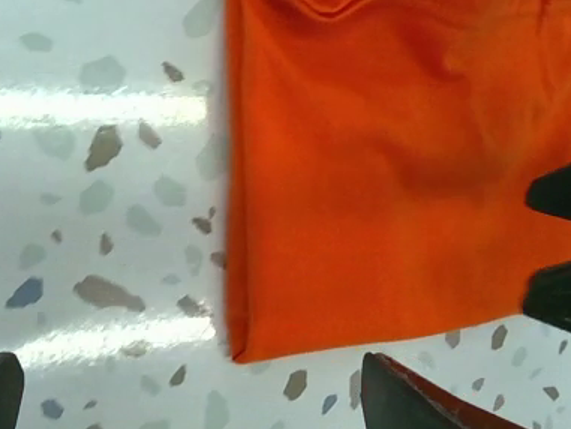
1. Would the spot at (514,180) be farther from the viewpoint than the spot at (75,308)? Yes or no?
yes
2. Judging from the image, how far is the spot at (388,209) from the spot at (134,326)? Reply in plain English.
Measured in 3D, the distance from the spot at (388,209) to the spot at (134,326) is 0.129 m.
3. Along the camera's viewing axis, how much farther is the spot at (400,278) than the spot at (134,326)? Reply in plain English.
The front-to-back separation from the spot at (134,326) back to the spot at (400,278) is 0.047 m.
4. Tell me whether the spot at (117,309) is closer to the camera than the spot at (388,209). Yes or no?
yes
5. Tell me how far into the scene the spot at (492,266) sits, measured from the camera. Reply in plain English.
The camera depth at the spot at (492,266) is 0.319 m.
